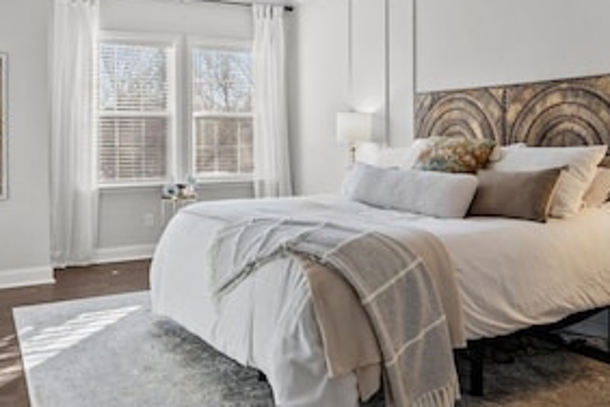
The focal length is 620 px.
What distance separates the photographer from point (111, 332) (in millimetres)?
3971

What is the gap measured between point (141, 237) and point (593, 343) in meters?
4.28

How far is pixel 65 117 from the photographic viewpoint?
579 centimetres

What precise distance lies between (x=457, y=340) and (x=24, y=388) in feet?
6.94

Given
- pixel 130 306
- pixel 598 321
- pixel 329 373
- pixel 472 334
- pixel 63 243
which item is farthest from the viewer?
pixel 63 243

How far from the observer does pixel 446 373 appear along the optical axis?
2.70m

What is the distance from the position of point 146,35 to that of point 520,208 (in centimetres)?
431

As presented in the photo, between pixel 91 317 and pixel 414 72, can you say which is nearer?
pixel 91 317

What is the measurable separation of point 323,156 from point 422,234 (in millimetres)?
3812

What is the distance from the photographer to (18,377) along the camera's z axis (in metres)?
3.29

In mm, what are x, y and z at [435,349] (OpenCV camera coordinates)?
(543, 601, 2673)

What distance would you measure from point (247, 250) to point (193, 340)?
110 centimetres

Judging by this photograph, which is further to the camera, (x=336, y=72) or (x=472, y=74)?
(x=336, y=72)

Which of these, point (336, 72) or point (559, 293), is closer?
point (559, 293)

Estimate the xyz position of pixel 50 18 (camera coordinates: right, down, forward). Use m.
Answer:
(-2.38, -1.73, 5.66)

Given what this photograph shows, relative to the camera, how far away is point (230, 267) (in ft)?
10.1

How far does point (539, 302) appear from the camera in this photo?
3.06 meters

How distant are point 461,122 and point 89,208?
3552 millimetres

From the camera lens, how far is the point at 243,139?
22.4 feet

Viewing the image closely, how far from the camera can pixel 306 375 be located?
248 cm

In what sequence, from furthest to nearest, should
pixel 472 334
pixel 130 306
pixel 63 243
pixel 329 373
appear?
pixel 63 243 → pixel 130 306 → pixel 472 334 → pixel 329 373

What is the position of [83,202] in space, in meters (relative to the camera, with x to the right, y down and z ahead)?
(-2.13, -0.02, 5.94)

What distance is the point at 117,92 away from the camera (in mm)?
6151
